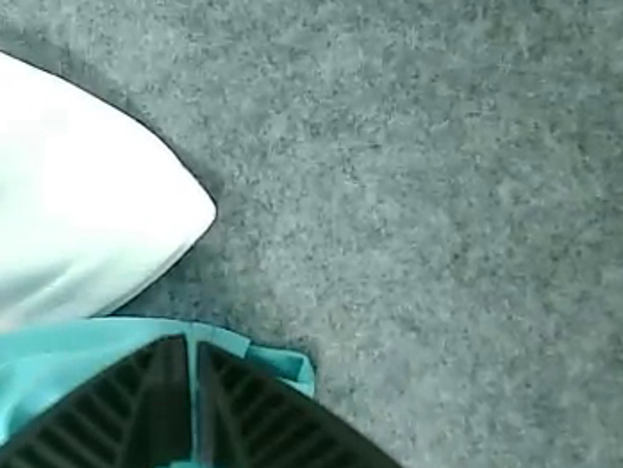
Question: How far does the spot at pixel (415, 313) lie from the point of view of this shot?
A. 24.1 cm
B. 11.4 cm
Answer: A

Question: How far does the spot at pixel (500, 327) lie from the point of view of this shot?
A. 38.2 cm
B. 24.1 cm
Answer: B

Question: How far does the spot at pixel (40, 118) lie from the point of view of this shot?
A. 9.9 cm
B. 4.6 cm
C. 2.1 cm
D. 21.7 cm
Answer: D

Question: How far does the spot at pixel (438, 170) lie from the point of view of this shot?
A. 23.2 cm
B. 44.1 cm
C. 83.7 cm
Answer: A

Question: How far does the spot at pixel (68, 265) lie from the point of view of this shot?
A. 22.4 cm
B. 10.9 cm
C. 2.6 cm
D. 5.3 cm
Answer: A

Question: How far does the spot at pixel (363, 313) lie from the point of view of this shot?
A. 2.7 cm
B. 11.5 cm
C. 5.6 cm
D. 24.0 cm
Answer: D

